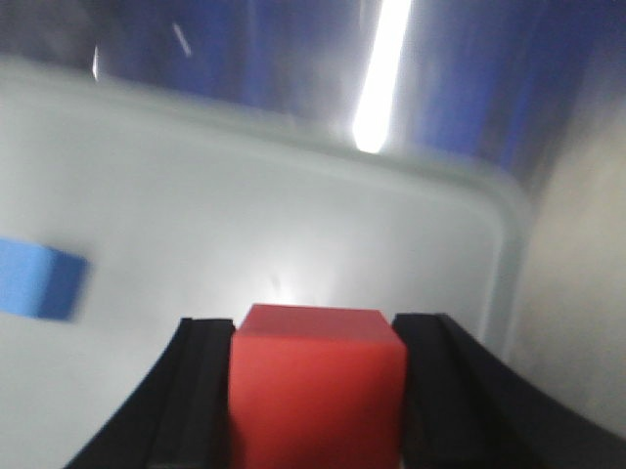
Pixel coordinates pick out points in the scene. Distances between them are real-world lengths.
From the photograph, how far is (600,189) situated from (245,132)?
18.3cm

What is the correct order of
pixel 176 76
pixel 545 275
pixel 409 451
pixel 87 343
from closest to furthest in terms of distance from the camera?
1. pixel 409 451
2. pixel 545 275
3. pixel 87 343
4. pixel 176 76

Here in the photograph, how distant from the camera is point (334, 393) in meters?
0.09

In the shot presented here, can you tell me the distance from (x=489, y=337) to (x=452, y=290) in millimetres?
27

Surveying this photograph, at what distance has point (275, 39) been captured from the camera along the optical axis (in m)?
0.28

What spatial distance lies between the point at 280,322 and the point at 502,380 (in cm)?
4.4

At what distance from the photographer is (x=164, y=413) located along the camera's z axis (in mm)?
82

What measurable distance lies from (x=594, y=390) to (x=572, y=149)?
0.384 ft

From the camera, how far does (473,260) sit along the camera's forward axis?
237 millimetres

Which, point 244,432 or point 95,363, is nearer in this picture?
point 244,432

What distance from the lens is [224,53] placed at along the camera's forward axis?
0.28m

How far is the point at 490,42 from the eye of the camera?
26.9 cm

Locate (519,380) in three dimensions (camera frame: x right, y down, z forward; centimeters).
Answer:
(3.6, 2.8, 8.5)

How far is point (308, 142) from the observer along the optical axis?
0.841ft

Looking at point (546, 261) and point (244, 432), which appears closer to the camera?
point (244, 432)

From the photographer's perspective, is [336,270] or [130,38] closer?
[336,270]

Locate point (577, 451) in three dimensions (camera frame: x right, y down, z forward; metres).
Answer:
(0.037, 0.032, 0.068)

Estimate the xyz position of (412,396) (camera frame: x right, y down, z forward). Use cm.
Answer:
(1.9, 3.3, 9.1)

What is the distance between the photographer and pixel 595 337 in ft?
0.74

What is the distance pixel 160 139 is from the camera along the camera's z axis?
281 millimetres

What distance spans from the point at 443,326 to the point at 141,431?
64 millimetres

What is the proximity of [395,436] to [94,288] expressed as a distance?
0.22m

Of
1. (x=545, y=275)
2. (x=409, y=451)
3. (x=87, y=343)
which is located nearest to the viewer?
(x=409, y=451)
